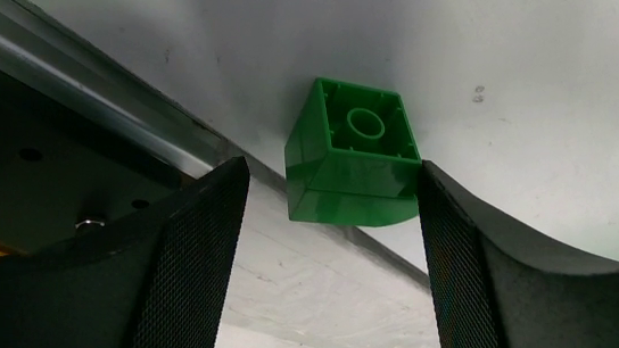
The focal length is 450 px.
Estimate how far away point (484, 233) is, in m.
0.086
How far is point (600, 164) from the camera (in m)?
0.212
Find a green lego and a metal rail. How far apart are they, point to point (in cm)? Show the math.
Green lego: at (353, 156), depth ≈ 12.8 cm
Metal rail: at (89, 81), depth ≈ 13.2 cm
Difference across the image ≈ 8.2 cm
Depth difference = 13.2 - 12.8 = 0.4 cm
Straight-line distance = √(difference across the image² + depth difference²) = √(8.2² + 0.4²) = 8.2 cm
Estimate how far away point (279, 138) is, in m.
0.165
